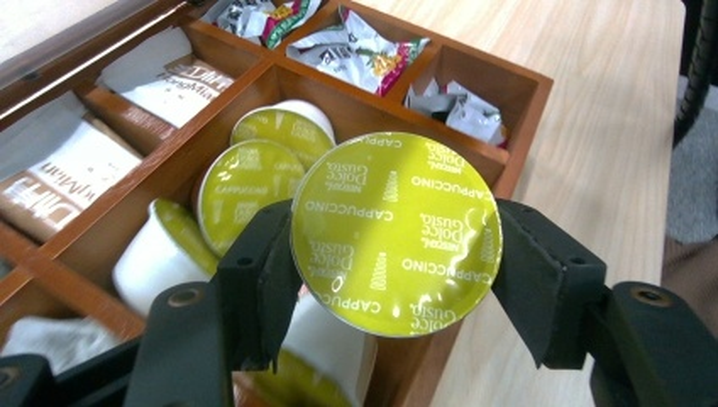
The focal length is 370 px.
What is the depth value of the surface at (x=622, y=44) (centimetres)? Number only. 30.2
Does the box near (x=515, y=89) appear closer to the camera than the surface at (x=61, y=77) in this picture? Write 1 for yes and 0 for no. 0
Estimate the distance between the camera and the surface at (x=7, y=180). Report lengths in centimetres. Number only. 14.5
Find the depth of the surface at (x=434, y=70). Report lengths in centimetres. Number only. 20.6
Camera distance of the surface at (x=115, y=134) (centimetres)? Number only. 16.4
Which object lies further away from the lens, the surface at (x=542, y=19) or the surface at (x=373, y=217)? surface at (x=542, y=19)
